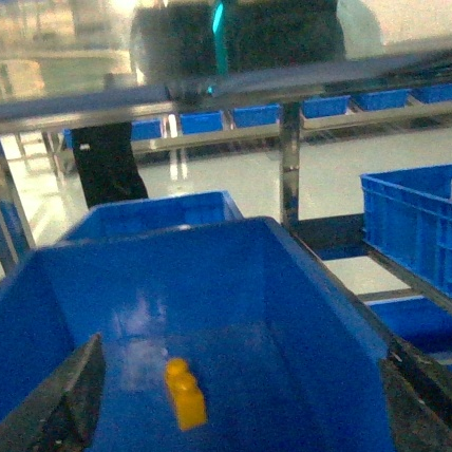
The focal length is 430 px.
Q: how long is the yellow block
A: It's 8.0 cm long.
